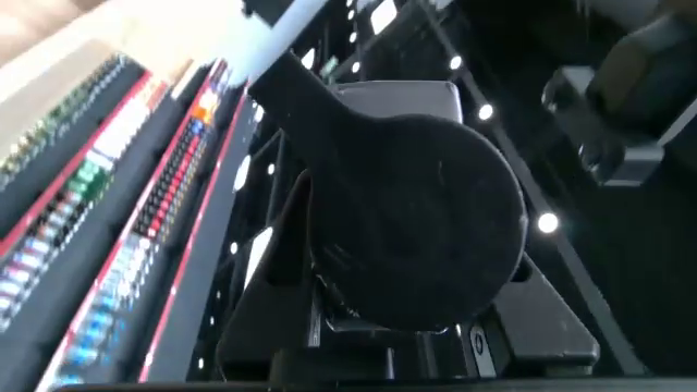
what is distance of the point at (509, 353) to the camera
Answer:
0.069m
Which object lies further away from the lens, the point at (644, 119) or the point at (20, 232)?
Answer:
The point at (20, 232)
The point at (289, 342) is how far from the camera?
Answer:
0.071m
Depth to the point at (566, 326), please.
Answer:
0.072m
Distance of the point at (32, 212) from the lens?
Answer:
1.307m
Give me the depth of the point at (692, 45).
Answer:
0.174m
